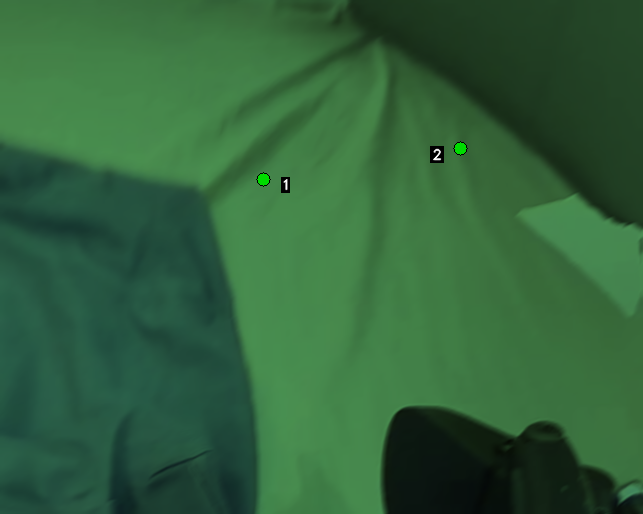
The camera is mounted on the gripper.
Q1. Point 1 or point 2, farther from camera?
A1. Point 2

